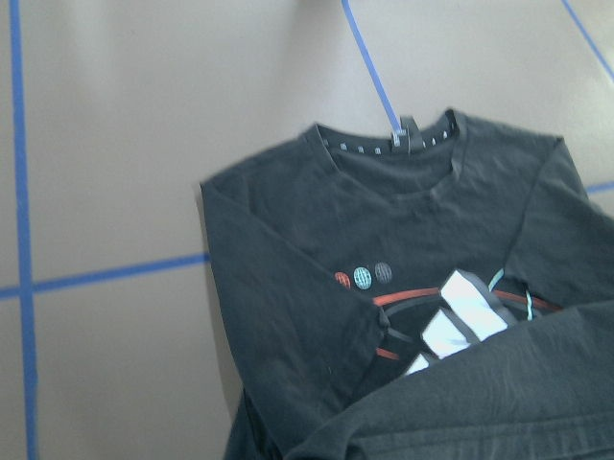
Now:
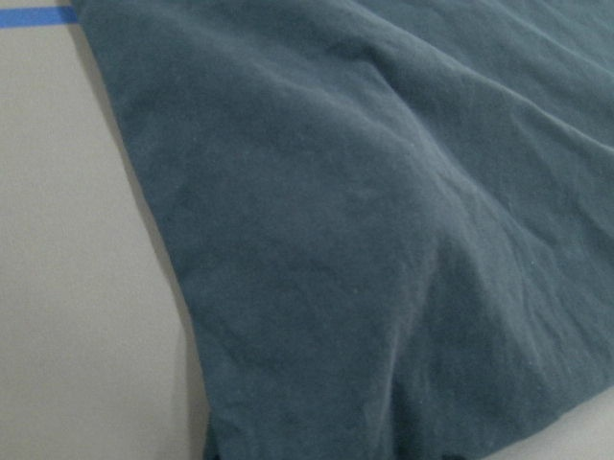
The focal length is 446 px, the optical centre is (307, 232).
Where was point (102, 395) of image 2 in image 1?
out of view
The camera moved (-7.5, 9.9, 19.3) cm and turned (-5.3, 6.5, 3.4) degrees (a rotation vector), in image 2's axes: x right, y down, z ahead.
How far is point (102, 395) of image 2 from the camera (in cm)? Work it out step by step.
In image 1: out of view, so can't triangulate
Estimated depth ≈ 14.5 cm
